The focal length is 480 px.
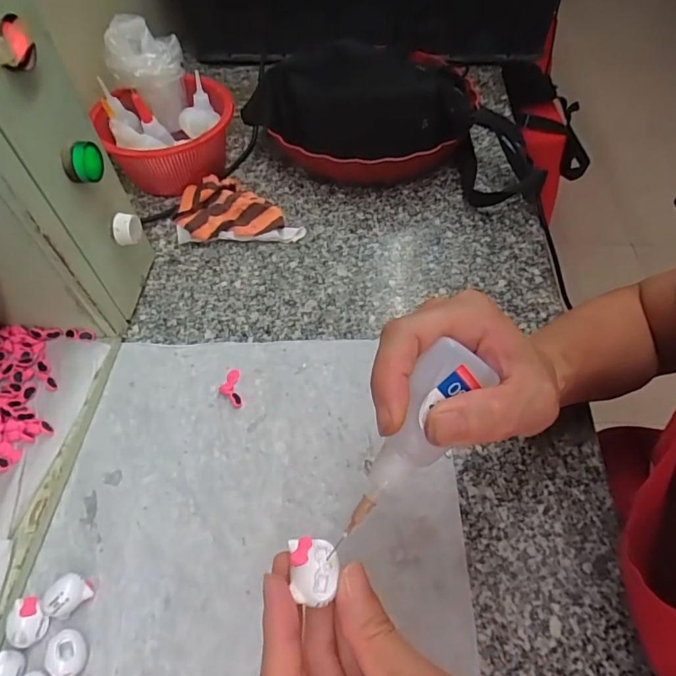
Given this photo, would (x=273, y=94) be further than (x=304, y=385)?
Yes

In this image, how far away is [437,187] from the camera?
1.774ft

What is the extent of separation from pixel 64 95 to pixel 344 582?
352 mm

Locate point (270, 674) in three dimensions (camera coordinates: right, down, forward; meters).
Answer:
(-0.025, 0.125, 0.177)

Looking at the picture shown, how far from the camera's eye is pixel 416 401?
192 millimetres

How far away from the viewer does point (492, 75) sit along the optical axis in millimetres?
680

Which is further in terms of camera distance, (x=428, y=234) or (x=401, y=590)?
(x=428, y=234)

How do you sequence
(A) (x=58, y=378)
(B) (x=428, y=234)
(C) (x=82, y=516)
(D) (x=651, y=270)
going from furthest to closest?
(D) (x=651, y=270), (B) (x=428, y=234), (A) (x=58, y=378), (C) (x=82, y=516)

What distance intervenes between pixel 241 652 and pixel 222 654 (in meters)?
0.01

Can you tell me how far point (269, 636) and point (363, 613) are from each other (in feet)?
0.12

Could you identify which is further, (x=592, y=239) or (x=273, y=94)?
(x=592, y=239)

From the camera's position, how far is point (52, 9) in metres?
0.92

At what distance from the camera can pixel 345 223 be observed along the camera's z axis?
1.676ft

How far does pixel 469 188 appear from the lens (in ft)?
1.74

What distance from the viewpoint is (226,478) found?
35.3 centimetres

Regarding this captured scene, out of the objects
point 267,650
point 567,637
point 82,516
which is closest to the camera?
point 267,650

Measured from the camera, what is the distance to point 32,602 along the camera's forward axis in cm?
29.6

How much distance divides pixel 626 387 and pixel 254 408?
286mm

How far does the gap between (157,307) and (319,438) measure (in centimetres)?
20.5

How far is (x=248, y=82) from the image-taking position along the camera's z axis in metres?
0.68

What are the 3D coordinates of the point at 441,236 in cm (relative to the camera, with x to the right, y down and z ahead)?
(10.7, -10.5, 49.5)

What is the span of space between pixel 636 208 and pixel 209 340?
5.346 feet

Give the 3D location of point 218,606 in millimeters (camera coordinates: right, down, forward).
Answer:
(-76, 171, 304)
